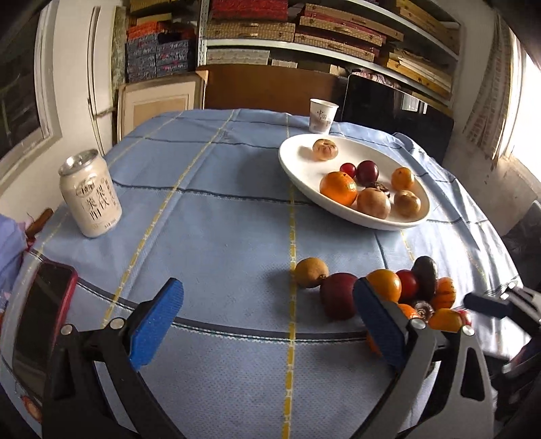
The span of the brownish fruit from edge to edge is 3.0 centimeters.
The brownish fruit at (311, 272) lies at a distance from the white drink can at (90, 194) of about 23.0 centimeters.
The depth of the white drink can is 15.4 centimeters.
Between the brownish fruit and the blue tablecloth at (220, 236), the nearer to the camera turns out to be the brownish fruit.
